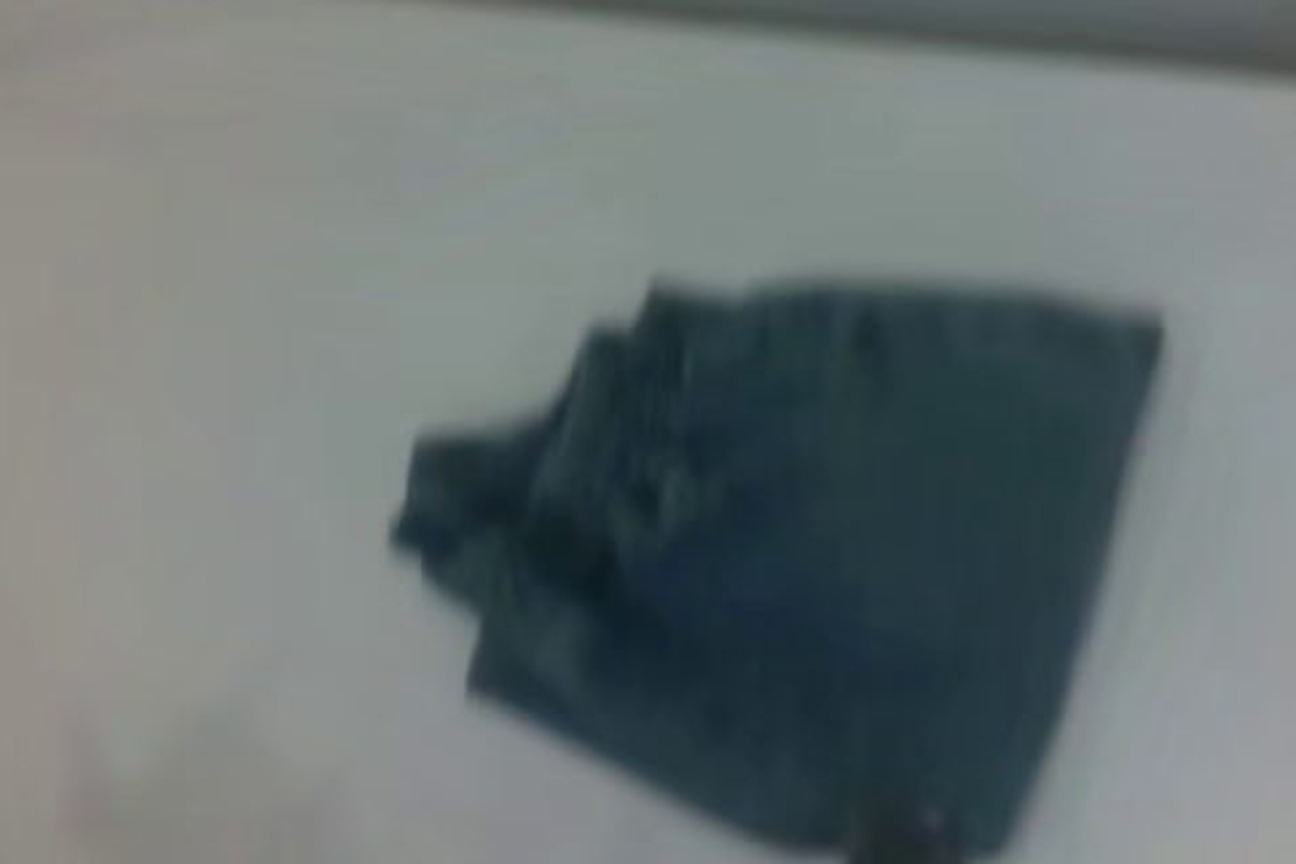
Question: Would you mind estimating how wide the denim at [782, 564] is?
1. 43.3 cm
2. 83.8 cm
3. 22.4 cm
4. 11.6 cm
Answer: 3

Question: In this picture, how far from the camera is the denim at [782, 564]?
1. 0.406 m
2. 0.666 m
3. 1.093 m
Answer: 2

